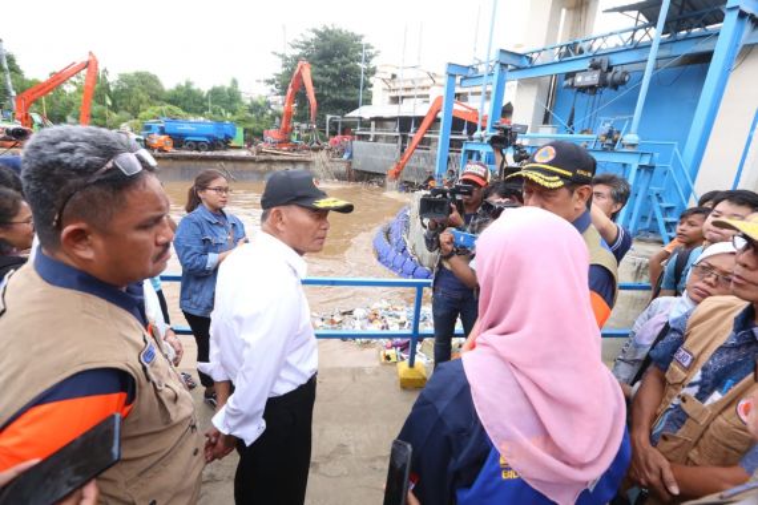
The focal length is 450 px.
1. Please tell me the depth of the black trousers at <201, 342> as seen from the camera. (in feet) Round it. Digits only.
14
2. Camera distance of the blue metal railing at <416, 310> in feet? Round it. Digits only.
14
